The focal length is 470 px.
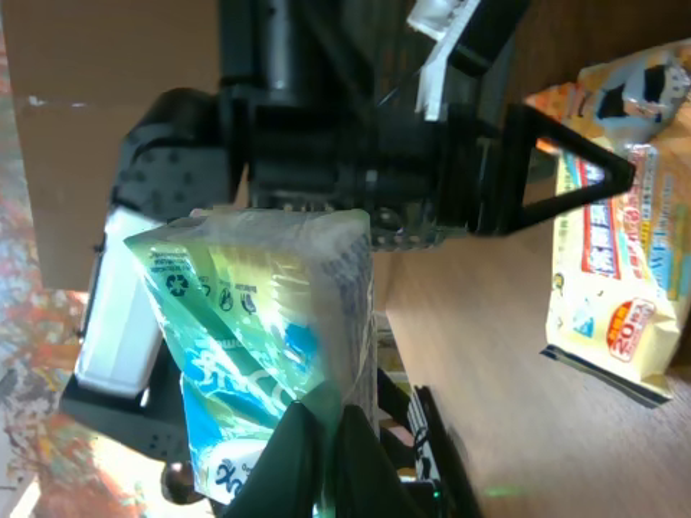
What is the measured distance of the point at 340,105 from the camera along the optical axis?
10.17 inches

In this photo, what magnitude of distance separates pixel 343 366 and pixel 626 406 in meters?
0.32

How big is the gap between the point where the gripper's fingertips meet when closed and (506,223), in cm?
17.4

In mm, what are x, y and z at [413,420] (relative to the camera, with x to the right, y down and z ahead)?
(106, 254, 738)

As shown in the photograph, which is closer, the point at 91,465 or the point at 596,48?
the point at 596,48

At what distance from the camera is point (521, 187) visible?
0.769 ft

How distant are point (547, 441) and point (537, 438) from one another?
16mm

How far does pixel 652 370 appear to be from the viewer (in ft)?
0.90

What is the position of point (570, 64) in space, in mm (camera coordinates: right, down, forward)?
(195, -169, 411)

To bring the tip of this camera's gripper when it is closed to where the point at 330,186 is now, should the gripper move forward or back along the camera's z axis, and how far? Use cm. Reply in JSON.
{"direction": "forward", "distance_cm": 17.8}

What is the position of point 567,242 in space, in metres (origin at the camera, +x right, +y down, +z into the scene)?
(0.166, -0.012, 0.357)

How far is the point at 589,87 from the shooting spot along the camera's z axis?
331mm

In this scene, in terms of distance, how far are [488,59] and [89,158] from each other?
83.0cm

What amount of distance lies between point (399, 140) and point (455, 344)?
43.4cm

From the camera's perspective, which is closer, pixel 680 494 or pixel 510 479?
pixel 680 494

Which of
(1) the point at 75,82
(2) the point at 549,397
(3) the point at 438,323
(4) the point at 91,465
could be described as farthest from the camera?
(4) the point at 91,465

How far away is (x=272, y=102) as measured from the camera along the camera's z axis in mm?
249

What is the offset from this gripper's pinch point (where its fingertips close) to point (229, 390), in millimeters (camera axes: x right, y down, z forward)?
(-20, -7, 2)

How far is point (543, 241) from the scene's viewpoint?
0.44 metres

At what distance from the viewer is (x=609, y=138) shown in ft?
0.95

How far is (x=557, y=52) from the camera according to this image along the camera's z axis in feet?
1.41

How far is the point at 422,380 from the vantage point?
30.26 inches

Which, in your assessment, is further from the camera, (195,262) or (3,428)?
(3,428)

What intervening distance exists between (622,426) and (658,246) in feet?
0.45

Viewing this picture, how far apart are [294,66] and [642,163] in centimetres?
20.7

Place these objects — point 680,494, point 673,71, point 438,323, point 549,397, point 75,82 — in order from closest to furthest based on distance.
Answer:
point 673,71 → point 680,494 → point 549,397 → point 438,323 → point 75,82

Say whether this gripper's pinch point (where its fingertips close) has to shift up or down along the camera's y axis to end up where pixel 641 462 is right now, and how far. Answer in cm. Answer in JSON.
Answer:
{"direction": "down", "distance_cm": 9.8}
